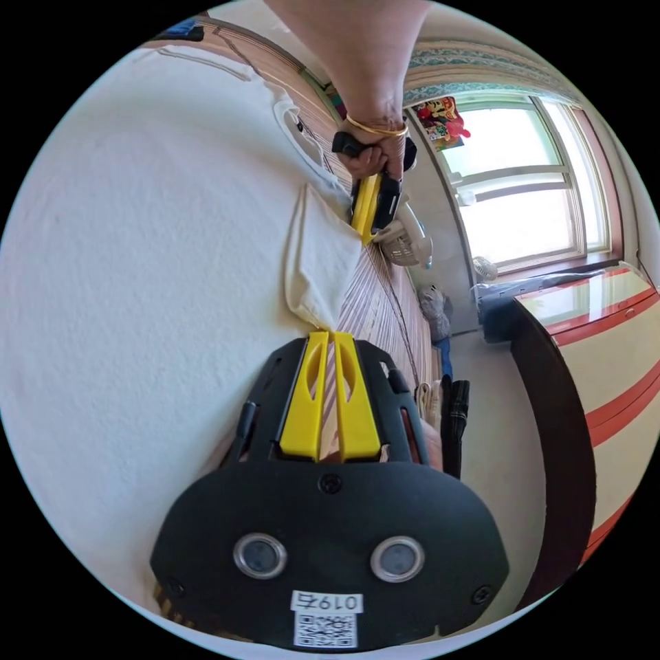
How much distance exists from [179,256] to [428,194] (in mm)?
1611

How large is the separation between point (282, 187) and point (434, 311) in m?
1.402

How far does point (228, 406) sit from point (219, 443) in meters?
0.024

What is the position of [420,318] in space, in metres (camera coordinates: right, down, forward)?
(0.558, -0.100, 1.137)

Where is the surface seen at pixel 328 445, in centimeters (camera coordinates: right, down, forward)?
(-0.4, 11.2, 17.7)

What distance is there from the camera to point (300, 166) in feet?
0.750

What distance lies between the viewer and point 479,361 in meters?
1.375

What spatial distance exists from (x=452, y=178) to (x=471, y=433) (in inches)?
75.08

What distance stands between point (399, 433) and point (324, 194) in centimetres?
34.9

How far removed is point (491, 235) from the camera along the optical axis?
4.218ft

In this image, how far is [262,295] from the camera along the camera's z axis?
144 millimetres

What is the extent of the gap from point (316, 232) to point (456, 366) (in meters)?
1.725

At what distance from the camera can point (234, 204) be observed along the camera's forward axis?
12.9 centimetres

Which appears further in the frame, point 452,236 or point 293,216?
point 452,236

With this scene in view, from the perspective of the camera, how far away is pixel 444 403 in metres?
0.478

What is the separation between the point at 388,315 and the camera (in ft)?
1.496

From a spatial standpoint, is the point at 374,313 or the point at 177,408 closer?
the point at 177,408

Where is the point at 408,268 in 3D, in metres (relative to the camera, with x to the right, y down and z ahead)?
(0.547, -0.473, 1.275)

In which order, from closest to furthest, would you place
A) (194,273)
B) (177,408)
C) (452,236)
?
(177,408), (194,273), (452,236)

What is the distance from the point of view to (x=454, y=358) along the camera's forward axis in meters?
1.546

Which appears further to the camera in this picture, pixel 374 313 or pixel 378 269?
pixel 378 269

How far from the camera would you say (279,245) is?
169mm

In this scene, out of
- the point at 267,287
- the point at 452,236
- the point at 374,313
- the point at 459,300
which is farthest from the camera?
the point at 459,300
